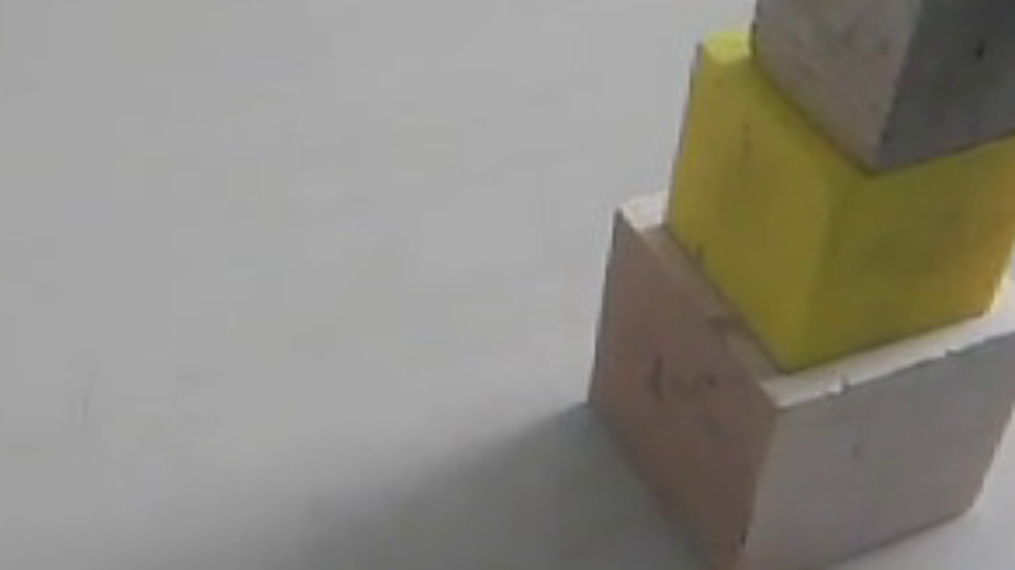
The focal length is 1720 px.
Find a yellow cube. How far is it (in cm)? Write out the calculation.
Pixel: (841, 257)
Edges: (673, 173), (1006, 271)
Size in the image = √((1006 - 673)² + (271 - 173)²) = 347 px
Real size ≈ 8.3 cm
Depth = focal length · real size / size in the image = 1720 · 8.3 / 347 = 41.1 cm
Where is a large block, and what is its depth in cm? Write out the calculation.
Pixel: (785, 473)
Edges: (596, 370), (990, 468)
Size in the image = √((990 - 596)² + (468 - 370)²) = 406 px
Real size ≈ 10.9 cm
Depth = focal length · real size / size in the image = 1720 · 10.9 / 406 = 46.2 cm
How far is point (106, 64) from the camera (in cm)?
63.7
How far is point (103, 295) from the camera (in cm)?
55.3
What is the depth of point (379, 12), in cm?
65.7
